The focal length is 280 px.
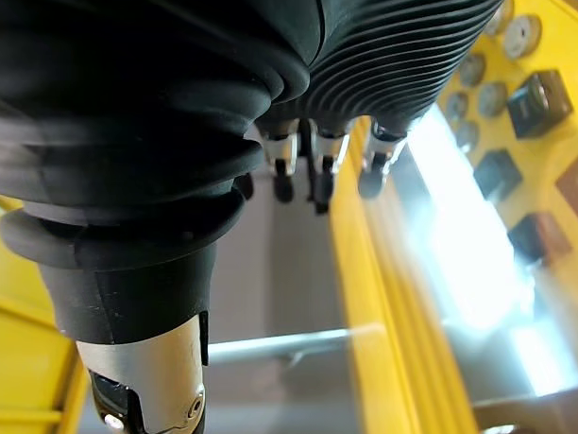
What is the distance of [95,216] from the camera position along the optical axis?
60mm

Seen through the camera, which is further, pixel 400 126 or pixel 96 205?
pixel 400 126

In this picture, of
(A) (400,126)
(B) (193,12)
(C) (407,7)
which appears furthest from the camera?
(A) (400,126)

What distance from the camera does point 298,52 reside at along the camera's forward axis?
7.0 cm

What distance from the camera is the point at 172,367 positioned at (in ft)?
0.29

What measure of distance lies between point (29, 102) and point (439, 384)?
0.40 meters

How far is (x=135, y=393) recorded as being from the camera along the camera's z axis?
87mm

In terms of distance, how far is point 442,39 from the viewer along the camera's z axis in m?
0.09

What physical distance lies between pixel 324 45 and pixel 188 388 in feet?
0.38

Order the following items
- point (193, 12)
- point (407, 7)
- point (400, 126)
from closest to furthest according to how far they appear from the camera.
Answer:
1. point (193, 12)
2. point (407, 7)
3. point (400, 126)

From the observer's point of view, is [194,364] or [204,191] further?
[194,364]

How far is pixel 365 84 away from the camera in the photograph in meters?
0.10

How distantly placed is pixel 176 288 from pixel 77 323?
26mm

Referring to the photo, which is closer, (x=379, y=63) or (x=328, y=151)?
(x=379, y=63)

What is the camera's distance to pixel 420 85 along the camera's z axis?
105 millimetres

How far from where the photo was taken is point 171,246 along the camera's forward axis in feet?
0.22

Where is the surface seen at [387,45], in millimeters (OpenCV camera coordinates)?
(30, -51, 88)

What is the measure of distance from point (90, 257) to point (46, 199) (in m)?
0.01

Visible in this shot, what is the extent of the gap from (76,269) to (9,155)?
0.03 metres

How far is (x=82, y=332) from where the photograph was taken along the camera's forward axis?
0.246 feet

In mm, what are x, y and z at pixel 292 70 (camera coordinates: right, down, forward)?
(1, -36, 72)

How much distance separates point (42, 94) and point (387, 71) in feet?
0.31

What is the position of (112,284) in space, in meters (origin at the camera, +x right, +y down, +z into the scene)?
(-0.043, 0.017, 0.069)
